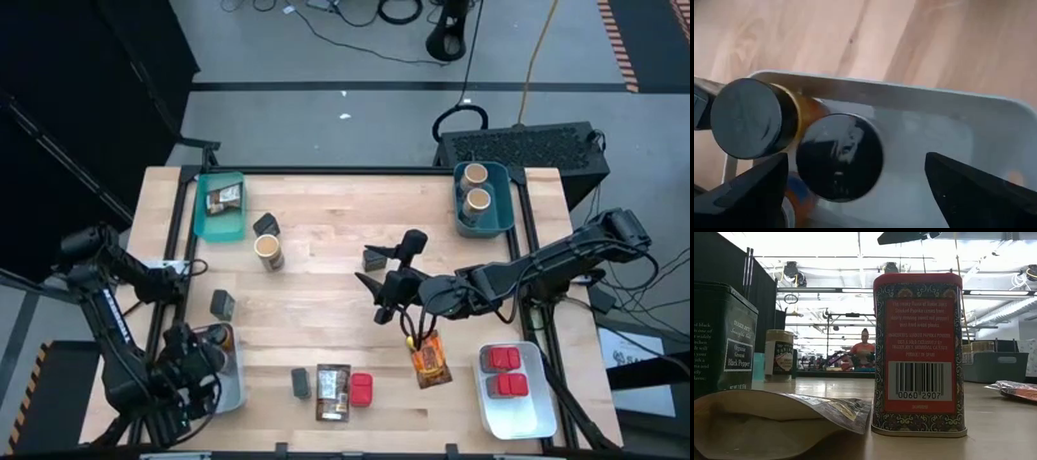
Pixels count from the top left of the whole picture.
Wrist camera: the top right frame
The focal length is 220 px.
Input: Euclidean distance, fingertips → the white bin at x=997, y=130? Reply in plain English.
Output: roughly 159 millimetres
